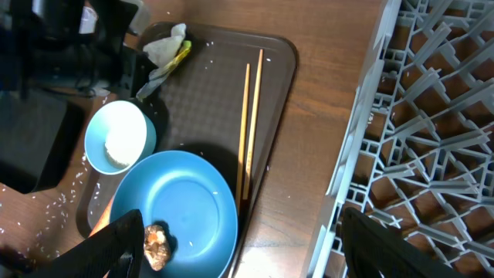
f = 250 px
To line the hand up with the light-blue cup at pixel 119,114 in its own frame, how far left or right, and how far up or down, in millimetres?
218 millimetres to the left; 71 millimetres down.

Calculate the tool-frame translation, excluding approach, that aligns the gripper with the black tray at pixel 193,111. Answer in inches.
3.5 inches to the left; 2.5 inches down.

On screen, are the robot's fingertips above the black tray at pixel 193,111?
No.

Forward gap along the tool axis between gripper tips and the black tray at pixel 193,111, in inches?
Approximately 13.0 inches.

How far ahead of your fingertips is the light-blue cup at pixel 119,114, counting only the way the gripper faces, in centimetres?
Approximately 33.3 centimetres.

